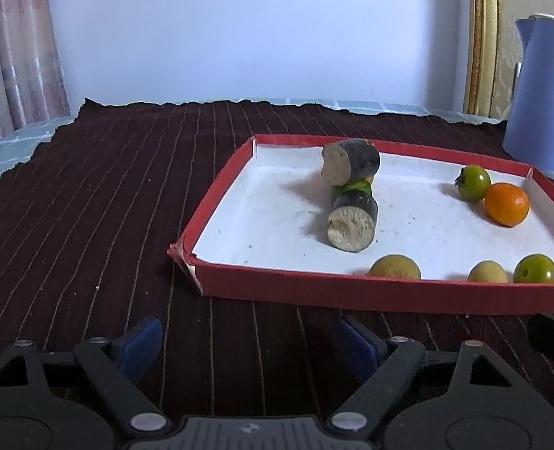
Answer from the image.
For the dark striped cloth at column 80, row 219 versus the spot at pixel column 7, row 144, closer to the camera is the dark striped cloth at column 80, row 219.
For the spot at pixel column 323, row 370 versus the spot at pixel column 222, row 161, closer to the camera is the spot at pixel column 323, row 370.
For the spot at pixel column 178, row 166 versus the spot at pixel column 364, row 355, closer to the camera is the spot at pixel column 364, row 355.
For the spot at pixel column 365, row 231 versus the spot at pixel column 49, row 346, closer to the camera is the spot at pixel column 49, row 346.
The distance separating the dark striped cloth at column 80, row 219 and the spot at pixel column 364, row 355 is roughly 27cm.
